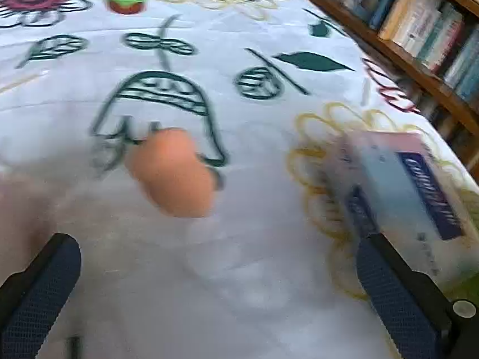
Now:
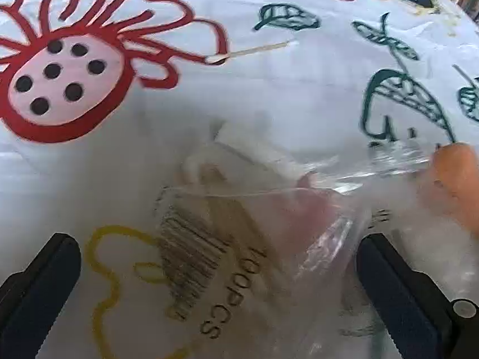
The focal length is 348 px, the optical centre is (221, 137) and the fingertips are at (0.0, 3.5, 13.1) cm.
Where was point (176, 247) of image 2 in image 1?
out of view
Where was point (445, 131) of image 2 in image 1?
[202, 117]
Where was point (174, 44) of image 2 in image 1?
out of view
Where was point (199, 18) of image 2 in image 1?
out of view
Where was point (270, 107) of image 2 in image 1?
[13, 131]
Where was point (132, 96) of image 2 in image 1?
out of view
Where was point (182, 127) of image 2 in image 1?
out of view
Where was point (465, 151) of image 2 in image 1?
[168, 136]
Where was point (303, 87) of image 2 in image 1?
[44, 108]
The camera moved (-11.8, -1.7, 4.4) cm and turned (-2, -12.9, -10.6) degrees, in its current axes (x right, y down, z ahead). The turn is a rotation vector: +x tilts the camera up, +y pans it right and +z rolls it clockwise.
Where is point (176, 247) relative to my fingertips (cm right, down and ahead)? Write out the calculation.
In image 1: out of view, so can't triangulate
Estimated depth ~ 12.9 cm
Right of the camera ~ -1.7 cm
Down from the camera ~ 4.3 cm
Offset = (right, down, depth) - fingertips = (-1.7, 4.3, 12.9) - (0.0, 3.5, 13.1) = (-1.7, 0.8, -0.2) cm
Between the fingers? yes
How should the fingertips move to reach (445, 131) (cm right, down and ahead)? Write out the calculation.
In image 1: (202, 117)
Lens distortion: too large to triangulate
Estimated depth ~ 22.0 cm
Right of the camera ~ 16.7 cm
Down from the camera ~ -0.4 cm
Offset = (right, down, depth) - fingertips = (16.7, -0.4, 22.0) - (0.0, 3.5, 13.1) = (16.7, -3.9, 8.9) cm
Between the fingers? no
